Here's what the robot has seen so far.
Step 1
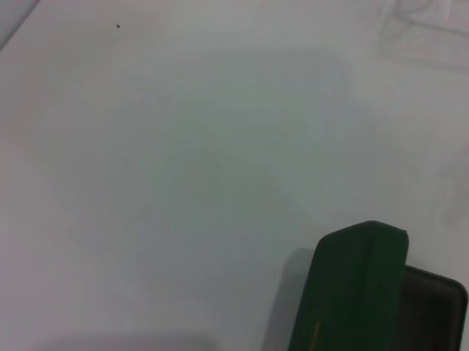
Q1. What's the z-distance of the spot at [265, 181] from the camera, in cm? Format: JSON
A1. {"result_cm": 27.2}

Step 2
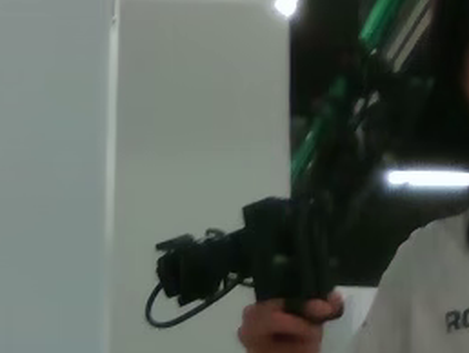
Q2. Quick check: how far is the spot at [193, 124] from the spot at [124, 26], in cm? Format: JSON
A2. {"result_cm": 24.3}

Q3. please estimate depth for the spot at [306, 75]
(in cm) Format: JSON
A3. {"result_cm": 648.0}

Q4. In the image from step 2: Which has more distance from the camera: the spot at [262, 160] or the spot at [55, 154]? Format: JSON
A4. {"result": "spot at [262, 160]"}

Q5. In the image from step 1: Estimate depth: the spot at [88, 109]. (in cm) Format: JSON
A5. {"result_cm": 30.0}

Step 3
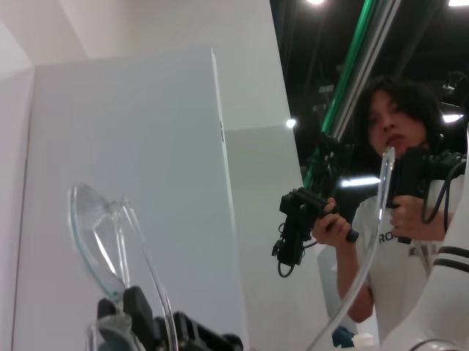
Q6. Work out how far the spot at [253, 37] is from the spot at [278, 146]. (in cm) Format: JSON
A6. {"result_cm": 67.8}

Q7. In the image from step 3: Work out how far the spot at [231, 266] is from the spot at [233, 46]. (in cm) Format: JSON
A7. {"result_cm": 185.0}

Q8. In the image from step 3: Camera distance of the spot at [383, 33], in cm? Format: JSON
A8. {"result_cm": 365.7}

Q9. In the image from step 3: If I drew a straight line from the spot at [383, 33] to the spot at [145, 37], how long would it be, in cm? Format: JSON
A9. {"result_cm": 213.5}

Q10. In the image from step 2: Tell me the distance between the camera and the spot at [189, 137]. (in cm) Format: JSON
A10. {"result_cm": 215.6}

